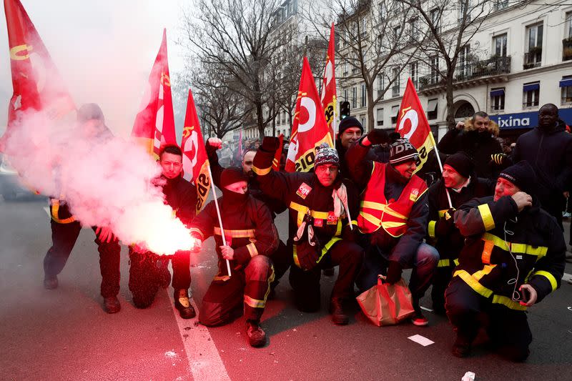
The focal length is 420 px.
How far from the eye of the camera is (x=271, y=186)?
414cm

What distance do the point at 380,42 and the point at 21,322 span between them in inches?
648

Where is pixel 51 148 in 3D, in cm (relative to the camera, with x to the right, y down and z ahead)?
(-216, -39, 386)

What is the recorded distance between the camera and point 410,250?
3.75m

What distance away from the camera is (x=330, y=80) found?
5.82 metres

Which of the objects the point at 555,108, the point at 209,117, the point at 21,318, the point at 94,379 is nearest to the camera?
the point at 94,379

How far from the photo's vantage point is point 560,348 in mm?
3270

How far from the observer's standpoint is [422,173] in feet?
18.9

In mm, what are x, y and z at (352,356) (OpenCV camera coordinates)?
(499, 1251, 3156)

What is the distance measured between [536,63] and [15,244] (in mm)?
26058

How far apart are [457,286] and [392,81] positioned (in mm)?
18214

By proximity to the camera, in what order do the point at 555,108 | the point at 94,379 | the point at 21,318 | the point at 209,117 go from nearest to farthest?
the point at 94,379
the point at 21,318
the point at 555,108
the point at 209,117

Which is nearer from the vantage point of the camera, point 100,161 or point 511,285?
point 511,285

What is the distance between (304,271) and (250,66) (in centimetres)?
2105

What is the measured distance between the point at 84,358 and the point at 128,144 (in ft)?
6.61

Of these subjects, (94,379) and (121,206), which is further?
(121,206)

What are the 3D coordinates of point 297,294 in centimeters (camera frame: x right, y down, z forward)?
(11, 104, 416)

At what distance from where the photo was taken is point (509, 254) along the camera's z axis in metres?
3.09

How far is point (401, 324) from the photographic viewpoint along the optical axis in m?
3.76

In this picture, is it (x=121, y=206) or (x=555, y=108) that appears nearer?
(x=121, y=206)

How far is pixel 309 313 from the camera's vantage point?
4.04 meters

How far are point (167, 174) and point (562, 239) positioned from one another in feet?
11.3

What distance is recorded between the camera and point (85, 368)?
2959mm
